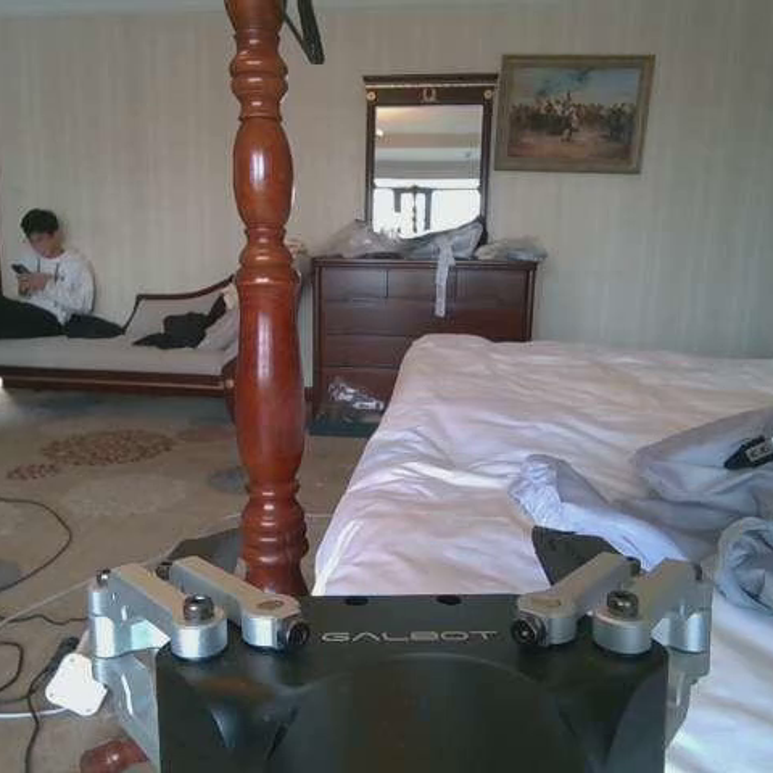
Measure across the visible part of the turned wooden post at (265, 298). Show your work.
Actual size ≈ 7.9 cm
Edges: (239, 299), (299, 297)
Apparent size = √((299 − 239)² + (299 − 297)²) = 60 px
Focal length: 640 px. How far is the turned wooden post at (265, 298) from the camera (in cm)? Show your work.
Distance from the camera = focal length × actual size ÷ apparent size = 640 × 7.9 ÷ 60 = 84.3 cm
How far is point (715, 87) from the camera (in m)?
3.421
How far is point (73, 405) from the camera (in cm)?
374.7
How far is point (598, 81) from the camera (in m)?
3.478
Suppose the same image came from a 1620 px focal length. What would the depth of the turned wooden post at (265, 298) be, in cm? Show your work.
Distance from the camera = focal length × actual size ÷ apparent size = 1620 × 7.9 ÷ 60 = 213.3 cm
